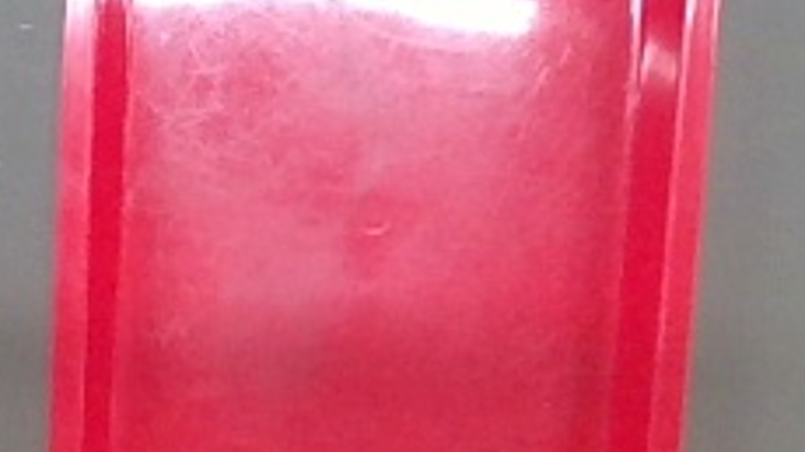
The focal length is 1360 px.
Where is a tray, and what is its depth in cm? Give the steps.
Pixel: (383, 124)
Endpoints: (60, 261), (693, 294)
Size in the image = sqrt((693 - 60)^2 + (294 - 261)^2) = 634 px
Real size ≈ 26.1 cm
Depth = focal length * real size / size in the image = 1360 * 26.1 / 634 = 56.0 cm
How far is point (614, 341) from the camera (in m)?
0.58
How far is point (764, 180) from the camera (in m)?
0.58
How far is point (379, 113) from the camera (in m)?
0.58
